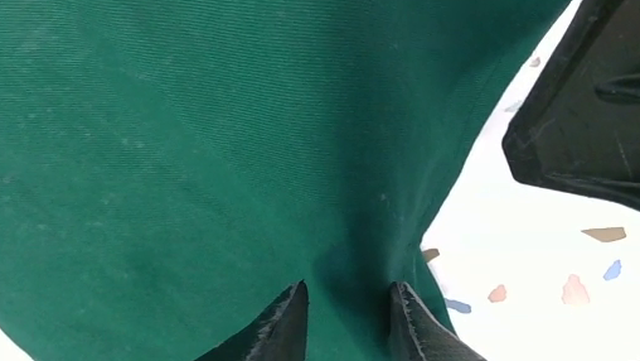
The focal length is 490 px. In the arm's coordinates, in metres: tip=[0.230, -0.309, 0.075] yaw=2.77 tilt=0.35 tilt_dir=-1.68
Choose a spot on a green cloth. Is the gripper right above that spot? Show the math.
Green cloth: pixel (231, 99)
Where the gripper would land: (361, 233)
Gap right in the image ≈ -0.042 m
Gap up in the image ≈ 0.047 m
Image right, in the arm's axes = (cos(yaw), sin(yaw)) = (cos(2.77), sin(2.77)) = (-0.932, 0.363)
Image up, in the arm's axes = (-sin(yaw), cos(yaw)) = (-0.363, -0.932)
Move = gap right × image right + gap up × image up = -0.042 × (-0.932, 0.363) + 0.047 × (-0.363, -0.932) = (0.022, -0.059) m
Goal = tip + move = (0.230, -0.309) + (0.022, -0.059) = (0.252, -0.368) m
Length of the move = √(0.022² + (-0.059)²) = 0.063 m
Lined up (within 0.02 m)? 0.063 ≥ 0.02, so no
